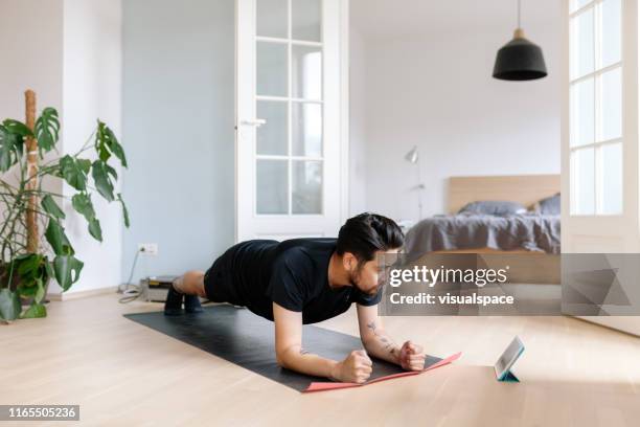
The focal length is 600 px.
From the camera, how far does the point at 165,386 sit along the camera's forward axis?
1.95m

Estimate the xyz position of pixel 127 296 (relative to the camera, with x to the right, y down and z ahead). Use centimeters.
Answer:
(-136, 59, 423)

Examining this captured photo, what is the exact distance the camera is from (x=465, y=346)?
265 cm

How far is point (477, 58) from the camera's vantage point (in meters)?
7.52

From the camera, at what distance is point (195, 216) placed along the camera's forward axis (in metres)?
4.55

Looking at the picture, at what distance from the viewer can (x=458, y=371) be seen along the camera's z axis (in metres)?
2.18

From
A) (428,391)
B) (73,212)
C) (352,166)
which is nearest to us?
(428,391)

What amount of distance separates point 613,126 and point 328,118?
70.0 inches

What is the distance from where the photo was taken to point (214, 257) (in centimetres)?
455

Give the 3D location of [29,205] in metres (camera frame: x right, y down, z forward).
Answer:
(-1.79, -0.05, 3.71)

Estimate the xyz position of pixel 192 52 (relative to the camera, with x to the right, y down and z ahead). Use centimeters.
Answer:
(-97, -122, 458)

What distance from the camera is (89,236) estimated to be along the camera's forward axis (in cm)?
432

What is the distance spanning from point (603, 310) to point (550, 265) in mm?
1661

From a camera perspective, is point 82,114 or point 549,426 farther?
point 82,114

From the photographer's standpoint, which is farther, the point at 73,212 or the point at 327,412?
the point at 73,212

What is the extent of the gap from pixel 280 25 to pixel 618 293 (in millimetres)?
2668

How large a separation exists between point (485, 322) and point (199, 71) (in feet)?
9.13

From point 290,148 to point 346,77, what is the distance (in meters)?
0.64

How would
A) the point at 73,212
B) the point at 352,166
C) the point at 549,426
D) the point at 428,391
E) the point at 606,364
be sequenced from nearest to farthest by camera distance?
the point at 549,426 → the point at 428,391 → the point at 606,364 → the point at 73,212 → the point at 352,166

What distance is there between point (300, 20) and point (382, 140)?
153 inches

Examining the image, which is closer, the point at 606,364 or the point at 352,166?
the point at 606,364

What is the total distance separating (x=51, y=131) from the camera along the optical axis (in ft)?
13.5

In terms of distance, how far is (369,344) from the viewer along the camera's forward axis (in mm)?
2309
